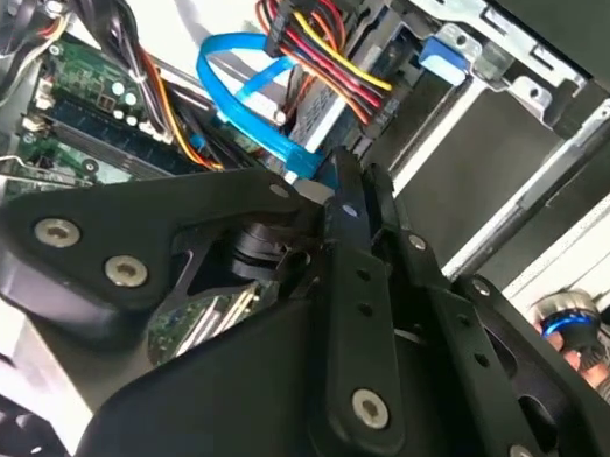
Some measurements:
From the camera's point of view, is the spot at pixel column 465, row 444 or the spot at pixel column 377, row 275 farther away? the spot at pixel column 377, row 275
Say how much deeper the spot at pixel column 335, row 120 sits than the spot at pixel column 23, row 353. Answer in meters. approximately 0.11 meters
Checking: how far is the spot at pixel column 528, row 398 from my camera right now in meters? approximately 0.10 meters
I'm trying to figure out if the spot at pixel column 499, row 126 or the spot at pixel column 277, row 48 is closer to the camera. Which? the spot at pixel column 277, row 48
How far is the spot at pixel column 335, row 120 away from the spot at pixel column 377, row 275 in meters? approximately 0.10 meters
